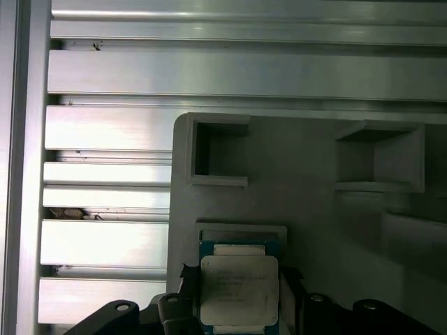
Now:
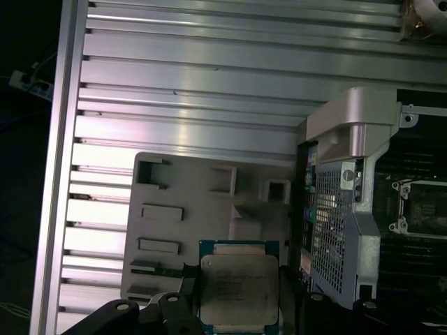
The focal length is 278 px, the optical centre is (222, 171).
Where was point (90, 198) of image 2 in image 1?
[86, 214]
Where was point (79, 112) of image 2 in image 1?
[57, 48]
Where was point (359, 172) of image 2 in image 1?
out of view
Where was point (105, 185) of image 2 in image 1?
[116, 187]
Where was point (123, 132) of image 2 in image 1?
[147, 78]
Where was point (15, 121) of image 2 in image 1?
out of view
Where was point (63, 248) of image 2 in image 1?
[37, 322]
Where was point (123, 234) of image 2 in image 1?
[159, 284]
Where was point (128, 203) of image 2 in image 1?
[164, 221]
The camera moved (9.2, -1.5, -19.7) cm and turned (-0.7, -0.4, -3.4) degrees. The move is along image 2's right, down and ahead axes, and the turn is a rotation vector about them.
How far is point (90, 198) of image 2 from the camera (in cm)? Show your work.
Match in image 1: (86, 214)
Lens distortion: small
Corrected for the turn = (86, 214) rotated by (0.7, 0.4, 3.4) degrees = (86, 202)
Shift in x = 86 − 90 = -4 px, too small to triangulate
Depth ≈ 39.1 cm
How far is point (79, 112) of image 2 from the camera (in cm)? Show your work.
Match in image 1: (57, 48)
Lens distortion: small
Corrected for the turn = (57, 48) rotated by (0.7, 0.4, 3.4) degrees = (66, 35)
Shift in y = 35 − 112 = -77 px
Pixels from centre = 35 − 171 = -136 px
Depth = (focal length × move down − pixels from centre × move ahead) / shift = (278 × (-1.5) − (-136) × (-19.7)) / (-77) = (-417 − 2679.2) / (-77) = -3096.2 / (-77) = 40.2 cm
